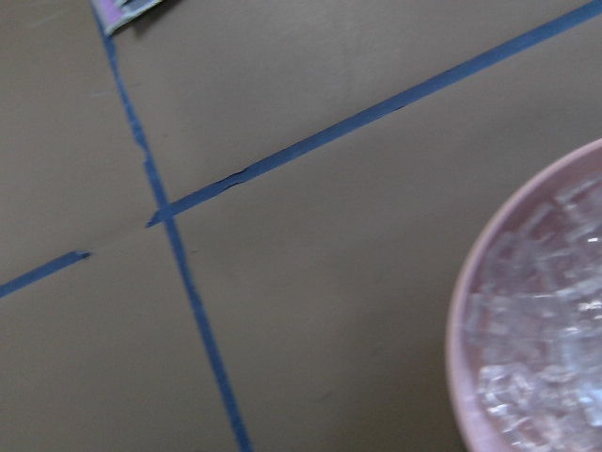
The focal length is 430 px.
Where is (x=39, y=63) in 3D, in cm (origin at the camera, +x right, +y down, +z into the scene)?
(-22.8, -14.0, 37.7)

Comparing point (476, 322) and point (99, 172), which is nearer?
point (476, 322)

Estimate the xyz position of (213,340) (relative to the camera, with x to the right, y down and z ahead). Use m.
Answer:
(-0.067, 0.088, 0.329)

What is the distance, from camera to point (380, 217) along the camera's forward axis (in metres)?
0.306

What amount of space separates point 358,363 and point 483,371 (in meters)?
0.088

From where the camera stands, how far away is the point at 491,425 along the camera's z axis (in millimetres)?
234

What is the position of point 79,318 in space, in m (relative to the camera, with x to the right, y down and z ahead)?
(-0.182, 0.077, 0.356)

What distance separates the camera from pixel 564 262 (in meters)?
0.232

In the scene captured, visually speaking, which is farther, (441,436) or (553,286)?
(441,436)

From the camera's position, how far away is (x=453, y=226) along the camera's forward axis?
0.295 m

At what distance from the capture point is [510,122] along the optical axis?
0.952 feet

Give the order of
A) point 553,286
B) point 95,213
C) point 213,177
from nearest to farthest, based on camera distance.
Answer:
point 553,286, point 213,177, point 95,213

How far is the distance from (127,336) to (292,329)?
0.443 feet

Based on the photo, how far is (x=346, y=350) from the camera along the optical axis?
30.7cm

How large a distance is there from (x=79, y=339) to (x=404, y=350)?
0.259 m

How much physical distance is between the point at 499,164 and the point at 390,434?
19.7 cm

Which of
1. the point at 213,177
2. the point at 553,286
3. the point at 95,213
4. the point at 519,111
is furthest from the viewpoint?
the point at 95,213

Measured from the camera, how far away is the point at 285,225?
32.1 centimetres

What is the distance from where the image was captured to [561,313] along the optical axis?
0.227 m

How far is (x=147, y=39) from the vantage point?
35.4 cm

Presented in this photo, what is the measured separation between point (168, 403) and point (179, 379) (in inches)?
0.80

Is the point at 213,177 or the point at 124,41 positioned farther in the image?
the point at 124,41

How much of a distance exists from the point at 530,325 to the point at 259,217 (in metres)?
0.189
